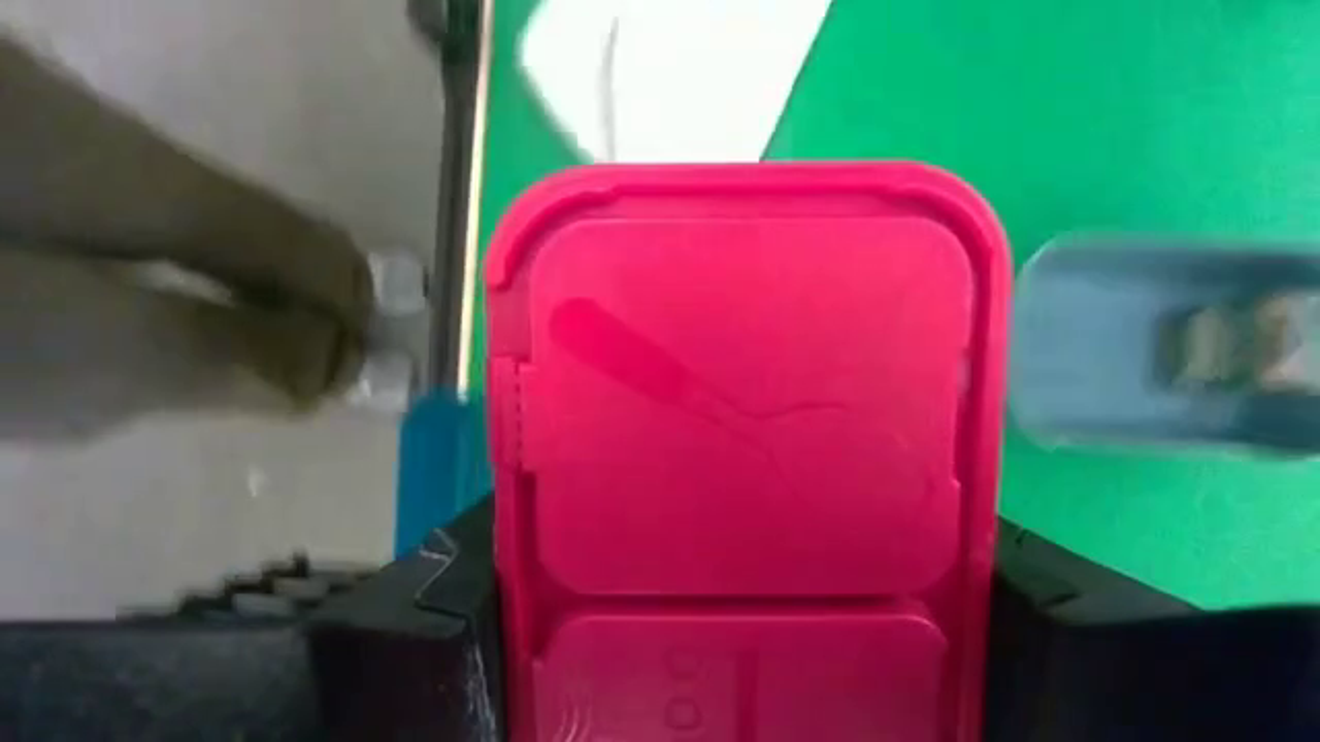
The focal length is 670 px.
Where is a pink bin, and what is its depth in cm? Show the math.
Location: (749, 310)
Edges: (491, 452), (997, 452)
Apparent size = 997 − 491 = 506 px
Physical size ≈ 4.5 cm
Depth = focal length × physical size ÷ apparent size = 670 × 4.5 ÷ 506 = 6.0 cm
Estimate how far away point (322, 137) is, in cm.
132.0
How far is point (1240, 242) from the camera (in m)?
0.378
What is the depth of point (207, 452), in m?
1.368
